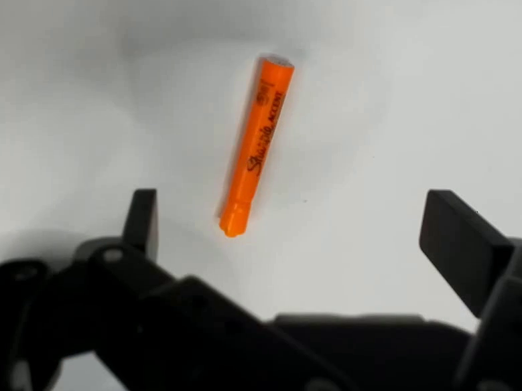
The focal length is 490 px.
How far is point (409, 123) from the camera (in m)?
0.311
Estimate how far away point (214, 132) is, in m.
0.310
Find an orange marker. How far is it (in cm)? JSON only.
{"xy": [277, 69], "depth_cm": 27.8}
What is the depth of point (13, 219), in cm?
32.9
